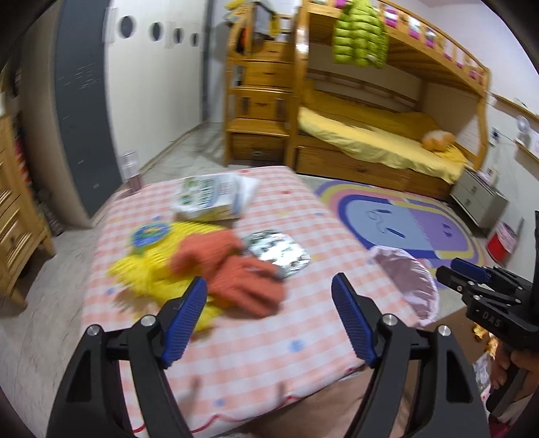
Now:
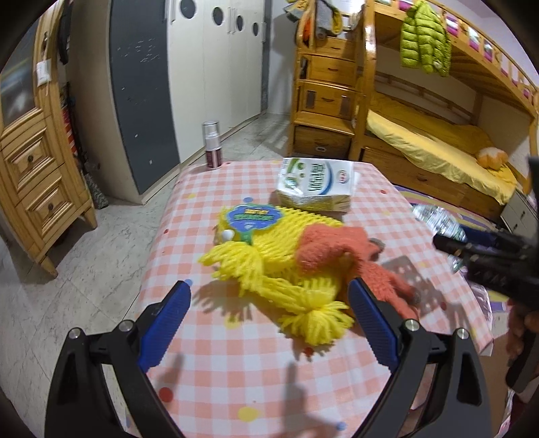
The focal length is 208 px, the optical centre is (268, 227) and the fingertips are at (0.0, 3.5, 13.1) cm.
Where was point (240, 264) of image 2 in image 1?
[130, 274]
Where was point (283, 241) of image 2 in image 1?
[166, 252]
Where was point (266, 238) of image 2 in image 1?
[154, 251]
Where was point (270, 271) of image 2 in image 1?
[161, 276]
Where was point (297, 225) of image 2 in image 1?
[179, 237]
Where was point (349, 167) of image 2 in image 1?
[233, 178]
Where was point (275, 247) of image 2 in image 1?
[160, 257]
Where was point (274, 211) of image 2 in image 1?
[167, 227]
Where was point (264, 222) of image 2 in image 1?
[155, 238]
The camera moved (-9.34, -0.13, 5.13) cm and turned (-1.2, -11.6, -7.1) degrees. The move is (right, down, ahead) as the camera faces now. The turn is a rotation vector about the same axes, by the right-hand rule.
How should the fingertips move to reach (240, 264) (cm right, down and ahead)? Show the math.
Match in image 1: (130, 274)
Lens distortion: too large to triangulate
Depth ~ 16.7 cm
Right of the camera = (x - centre x) * depth / focal length = (240 - 268) * 16.7 / 208 = -2.2 cm
Down from the camera = (y - centre y) * depth / focal length = (264 - 227) * 16.7 / 208 = 3.0 cm
Offset = (right, down, depth) - fingertips = (-2.2, 3.0, 16.7) - (0.0, 3.5, 13.1) = (-2.2, -0.5, 3.6) cm
Between the fingers? no
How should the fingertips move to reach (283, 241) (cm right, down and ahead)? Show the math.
Match in image 1: (166, 252)
Lens distortion: too large to triangulate
Depth ~ 20.6 cm
Right of the camera = (x - centre x) * depth / focal length = (283 - 268) * 20.6 / 208 = 1.5 cm
Down from the camera = (y - centre y) * depth / focal length = (241 - 227) * 20.6 / 208 = 1.4 cm
Offset = (right, down, depth) - fingertips = (1.5, 1.4, 20.6) - (0.0, 3.5, 13.1) = (1.5, -2.1, 7.5) cm
Between the fingers? no
